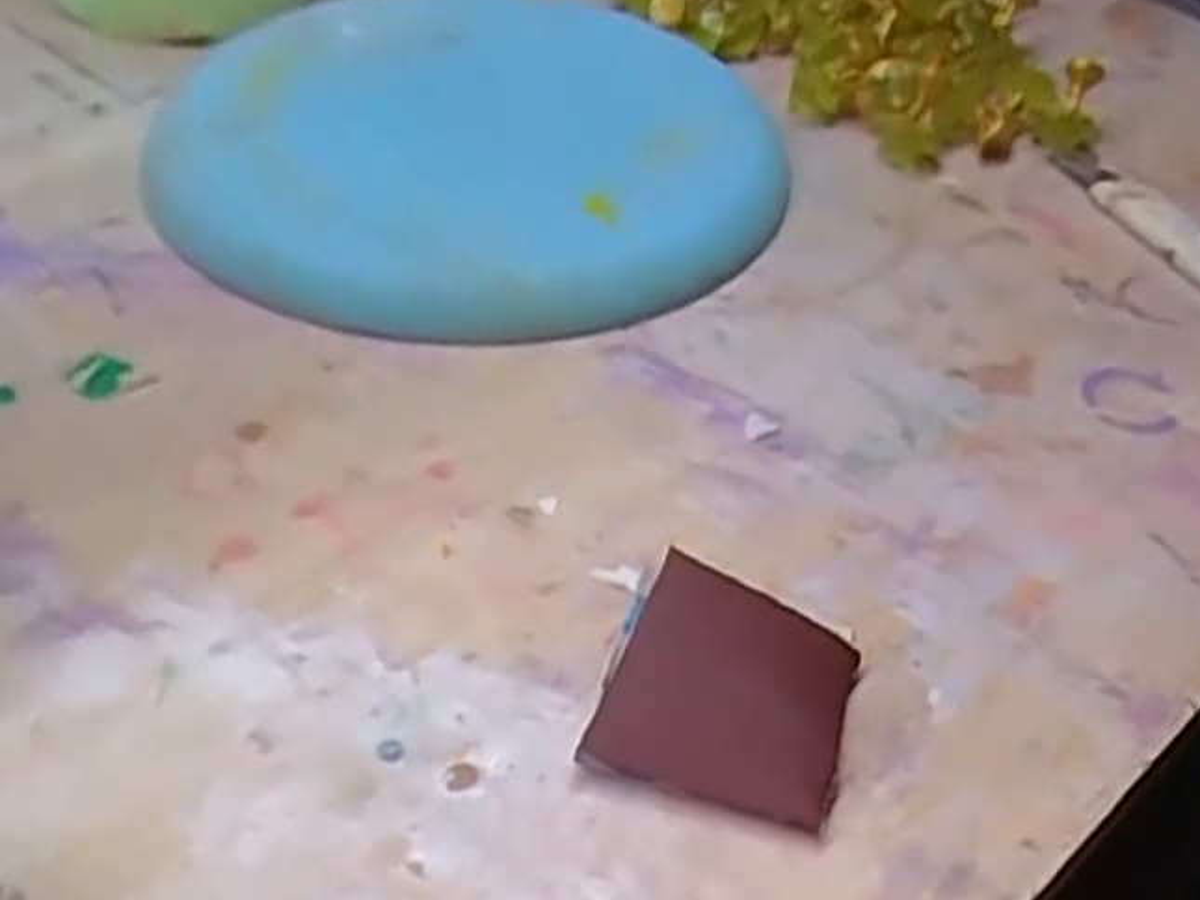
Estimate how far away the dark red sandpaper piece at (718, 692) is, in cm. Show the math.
Endpoints: (606, 674), (838, 768)
Actual size ≈ 4.9 cm
Size in pixels = sqrt((838 - 606)^2 + (768 - 674)^2) = 250 px
Focal length ≈ 1390 px
Depth = focal length * actual size / size in pixels = 1390 * 4.9 / 250 = 27.2 cm
